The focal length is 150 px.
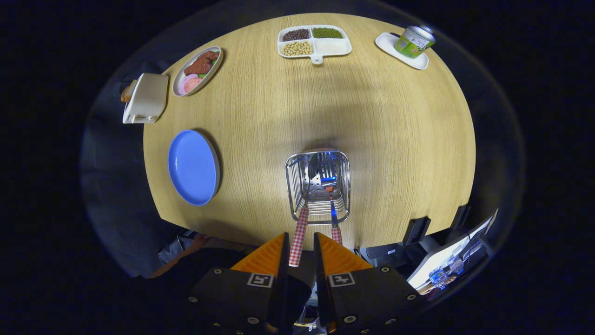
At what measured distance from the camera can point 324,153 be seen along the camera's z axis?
0.793ft

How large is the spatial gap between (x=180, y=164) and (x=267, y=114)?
297 millimetres

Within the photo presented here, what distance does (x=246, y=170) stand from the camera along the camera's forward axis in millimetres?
297

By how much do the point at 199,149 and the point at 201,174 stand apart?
0.071 m

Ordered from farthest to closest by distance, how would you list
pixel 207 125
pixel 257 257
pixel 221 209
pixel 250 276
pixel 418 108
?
pixel 221 209, pixel 207 125, pixel 418 108, pixel 257 257, pixel 250 276

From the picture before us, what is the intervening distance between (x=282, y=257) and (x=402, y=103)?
0.314 m

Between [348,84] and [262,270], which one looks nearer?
[262,270]

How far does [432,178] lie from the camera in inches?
8.83

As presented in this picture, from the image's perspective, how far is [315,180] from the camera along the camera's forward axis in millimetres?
258

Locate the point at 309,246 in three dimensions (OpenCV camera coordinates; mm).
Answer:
(19, 198, 321)

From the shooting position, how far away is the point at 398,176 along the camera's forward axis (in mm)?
242

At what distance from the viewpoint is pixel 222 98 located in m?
0.270

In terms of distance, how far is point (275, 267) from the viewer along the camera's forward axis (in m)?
0.078

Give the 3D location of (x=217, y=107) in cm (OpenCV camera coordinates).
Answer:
(-19.0, -17.1, 27.7)

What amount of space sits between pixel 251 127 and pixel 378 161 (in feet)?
0.812

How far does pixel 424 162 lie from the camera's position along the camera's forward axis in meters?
0.222

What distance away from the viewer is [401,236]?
0.272 m

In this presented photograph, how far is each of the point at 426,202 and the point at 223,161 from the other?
45.7 cm

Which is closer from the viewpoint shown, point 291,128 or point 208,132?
point 291,128

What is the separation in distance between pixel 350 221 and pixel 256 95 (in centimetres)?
34.9

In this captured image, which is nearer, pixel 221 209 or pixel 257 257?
pixel 257 257

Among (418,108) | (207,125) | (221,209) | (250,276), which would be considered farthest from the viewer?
(221,209)

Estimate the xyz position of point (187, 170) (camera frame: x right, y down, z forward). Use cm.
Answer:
(-30.3, -1.0, 32.3)
